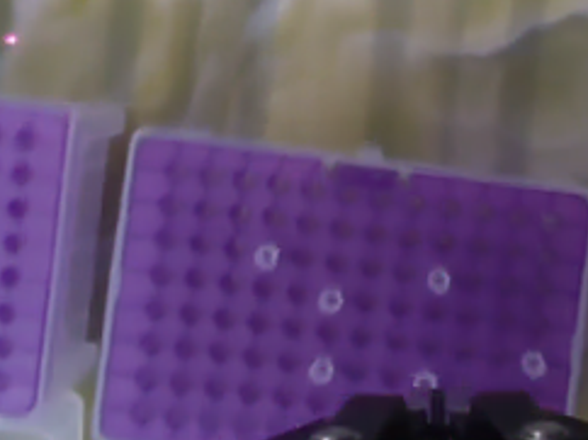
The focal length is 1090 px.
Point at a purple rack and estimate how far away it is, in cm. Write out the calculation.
Position in the image: (324, 280)
Edge pixels: (112, 285), (577, 343)
Apparent size = sqrt((577 - 112)^2 + (343 - 285)^2) = 469 px
Real size: about 12.0 cm
Depth = focal length * real size / apparent size = 1090 * 12.0 / 469 = 27.9 cm
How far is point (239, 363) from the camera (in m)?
0.281
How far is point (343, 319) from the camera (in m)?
0.280
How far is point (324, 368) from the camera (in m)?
0.280
